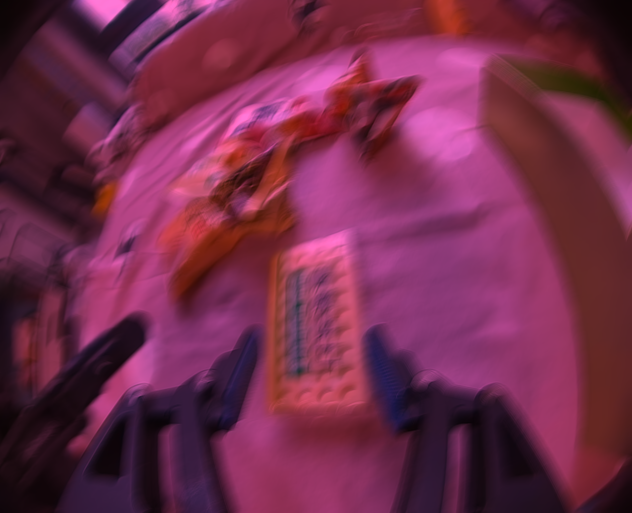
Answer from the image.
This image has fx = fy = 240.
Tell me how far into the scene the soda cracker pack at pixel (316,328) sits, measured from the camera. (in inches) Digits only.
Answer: 4.9
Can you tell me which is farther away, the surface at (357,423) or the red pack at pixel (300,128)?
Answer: red pack at pixel (300,128)
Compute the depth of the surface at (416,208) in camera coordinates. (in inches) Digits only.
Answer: 6.0
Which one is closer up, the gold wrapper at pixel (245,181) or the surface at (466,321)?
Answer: surface at (466,321)
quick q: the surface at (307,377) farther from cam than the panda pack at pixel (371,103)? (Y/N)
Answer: N
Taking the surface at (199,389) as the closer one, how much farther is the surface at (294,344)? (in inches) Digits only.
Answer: 2.2
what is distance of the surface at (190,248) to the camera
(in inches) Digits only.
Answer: 7.2
